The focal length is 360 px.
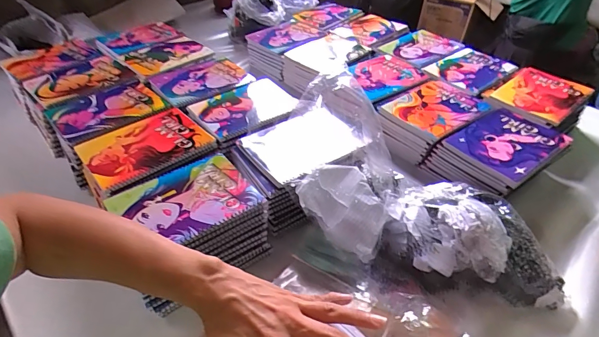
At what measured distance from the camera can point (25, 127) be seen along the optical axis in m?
0.870

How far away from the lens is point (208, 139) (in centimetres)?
66.4

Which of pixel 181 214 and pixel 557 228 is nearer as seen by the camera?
pixel 181 214

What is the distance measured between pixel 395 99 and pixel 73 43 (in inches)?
32.50

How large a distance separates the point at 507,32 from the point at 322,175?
1.633 metres

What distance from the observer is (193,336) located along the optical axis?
504 millimetres

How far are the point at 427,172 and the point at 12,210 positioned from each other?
68.5 cm

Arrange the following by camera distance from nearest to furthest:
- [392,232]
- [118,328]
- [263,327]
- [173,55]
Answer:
[263,327] < [118,328] < [392,232] < [173,55]

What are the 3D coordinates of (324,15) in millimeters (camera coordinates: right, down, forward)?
(80, -485, 1158)

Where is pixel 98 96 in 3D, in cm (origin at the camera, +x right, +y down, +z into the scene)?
(-41.6, -15.0, 75.6)

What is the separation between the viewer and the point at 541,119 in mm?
740

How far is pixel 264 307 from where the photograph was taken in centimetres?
30.8

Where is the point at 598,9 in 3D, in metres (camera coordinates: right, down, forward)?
(1.390, -0.738, 1.696)

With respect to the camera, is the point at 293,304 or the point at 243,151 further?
the point at 243,151

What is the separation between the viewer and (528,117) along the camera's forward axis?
29.37 inches

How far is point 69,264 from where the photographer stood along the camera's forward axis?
328 millimetres

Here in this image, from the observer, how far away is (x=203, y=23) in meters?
1.322

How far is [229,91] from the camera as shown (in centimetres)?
79.4

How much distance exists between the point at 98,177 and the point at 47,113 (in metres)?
0.253

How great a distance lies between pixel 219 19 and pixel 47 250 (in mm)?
1172

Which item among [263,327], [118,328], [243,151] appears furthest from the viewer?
[243,151]

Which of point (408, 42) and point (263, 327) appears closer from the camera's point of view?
point (263, 327)

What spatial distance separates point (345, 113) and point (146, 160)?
0.339 meters
